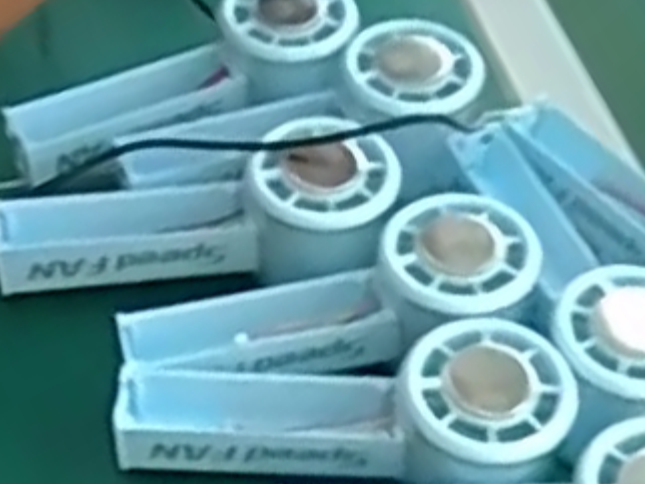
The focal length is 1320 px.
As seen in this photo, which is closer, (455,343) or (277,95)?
(455,343)

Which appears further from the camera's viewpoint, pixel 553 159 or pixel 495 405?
pixel 553 159

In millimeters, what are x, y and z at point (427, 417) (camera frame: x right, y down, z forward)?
(35, 58, 433)

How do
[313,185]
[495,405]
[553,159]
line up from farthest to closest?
[553,159]
[313,185]
[495,405]

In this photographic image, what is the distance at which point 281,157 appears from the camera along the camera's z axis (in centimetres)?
50.2

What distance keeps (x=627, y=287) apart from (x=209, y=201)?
163 millimetres

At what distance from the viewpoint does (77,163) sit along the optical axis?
536 millimetres

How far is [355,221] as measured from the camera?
0.49m

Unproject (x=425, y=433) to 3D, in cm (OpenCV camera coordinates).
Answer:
(3.4, 6.3, 43.3)

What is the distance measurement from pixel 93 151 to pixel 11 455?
0.12m

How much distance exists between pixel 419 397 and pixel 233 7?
21.0cm

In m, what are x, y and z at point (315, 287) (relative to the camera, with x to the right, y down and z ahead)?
(-0.002, 0.017, 0.486)

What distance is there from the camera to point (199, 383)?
463mm

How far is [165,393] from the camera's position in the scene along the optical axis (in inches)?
18.28

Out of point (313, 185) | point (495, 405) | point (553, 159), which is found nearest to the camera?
point (495, 405)

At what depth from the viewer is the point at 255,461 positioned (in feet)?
1.48

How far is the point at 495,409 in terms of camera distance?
42.7cm

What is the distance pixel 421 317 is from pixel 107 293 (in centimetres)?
12.9

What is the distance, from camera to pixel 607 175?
0.55m

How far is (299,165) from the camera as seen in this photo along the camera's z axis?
1.636ft

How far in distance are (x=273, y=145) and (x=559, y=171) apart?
121 mm

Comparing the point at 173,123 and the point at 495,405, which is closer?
the point at 495,405

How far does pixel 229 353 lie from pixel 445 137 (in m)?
0.14
